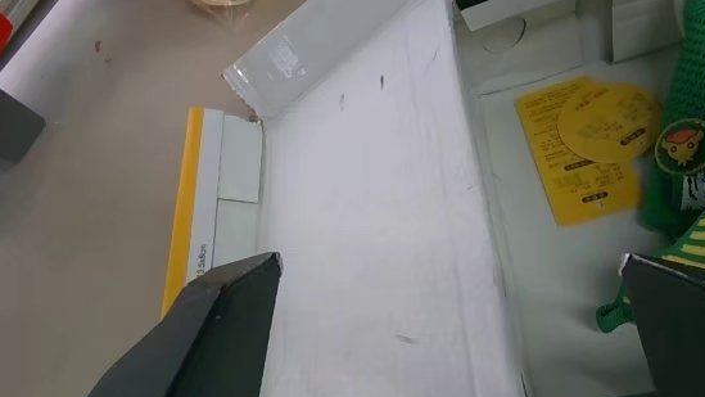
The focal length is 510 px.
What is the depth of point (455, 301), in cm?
15.2
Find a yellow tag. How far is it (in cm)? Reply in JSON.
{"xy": [609, 122], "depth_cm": 23.0}
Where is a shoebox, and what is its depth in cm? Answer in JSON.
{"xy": [438, 342], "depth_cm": 15.3}
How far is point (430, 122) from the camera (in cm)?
18.2
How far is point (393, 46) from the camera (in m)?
0.21
